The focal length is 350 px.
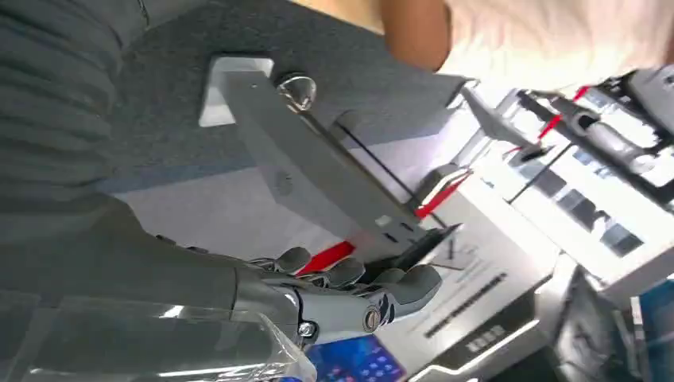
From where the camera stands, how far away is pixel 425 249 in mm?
1013

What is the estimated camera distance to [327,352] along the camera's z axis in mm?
6664

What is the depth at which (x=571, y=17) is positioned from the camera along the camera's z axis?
52.6 cm

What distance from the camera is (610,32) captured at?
1.790ft

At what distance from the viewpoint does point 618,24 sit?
1.788 ft

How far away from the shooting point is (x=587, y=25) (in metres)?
0.533

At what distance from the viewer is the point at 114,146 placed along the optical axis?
1227mm
